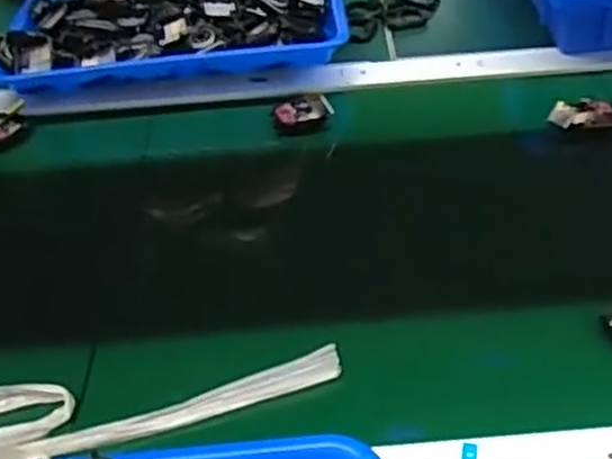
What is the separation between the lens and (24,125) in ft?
2.29

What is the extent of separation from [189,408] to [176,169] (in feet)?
2.06

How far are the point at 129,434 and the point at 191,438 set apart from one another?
35mm

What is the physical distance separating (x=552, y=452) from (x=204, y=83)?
0.46m

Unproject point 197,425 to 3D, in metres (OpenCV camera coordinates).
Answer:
(-0.061, 0.111, 0.431)

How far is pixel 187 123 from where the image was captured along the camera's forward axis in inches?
26.49

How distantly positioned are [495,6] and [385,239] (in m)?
0.36

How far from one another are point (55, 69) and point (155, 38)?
95 millimetres

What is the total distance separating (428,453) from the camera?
0.40 m

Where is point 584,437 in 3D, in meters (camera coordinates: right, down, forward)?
(0.153, 0.114, 0.405)

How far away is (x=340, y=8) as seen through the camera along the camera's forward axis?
738 millimetres

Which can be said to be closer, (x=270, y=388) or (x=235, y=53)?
(x=270, y=388)

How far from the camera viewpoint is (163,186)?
3.342 ft

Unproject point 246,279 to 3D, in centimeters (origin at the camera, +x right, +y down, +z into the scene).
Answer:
(-8.4, 7.3, 110.6)

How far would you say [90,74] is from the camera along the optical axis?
711 millimetres

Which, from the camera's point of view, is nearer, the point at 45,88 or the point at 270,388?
the point at 270,388

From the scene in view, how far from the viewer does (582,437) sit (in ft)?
1.33

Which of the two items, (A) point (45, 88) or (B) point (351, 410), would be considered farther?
(A) point (45, 88)

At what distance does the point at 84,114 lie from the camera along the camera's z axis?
2.337ft

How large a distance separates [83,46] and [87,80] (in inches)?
1.53

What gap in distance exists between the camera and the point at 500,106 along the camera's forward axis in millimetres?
832
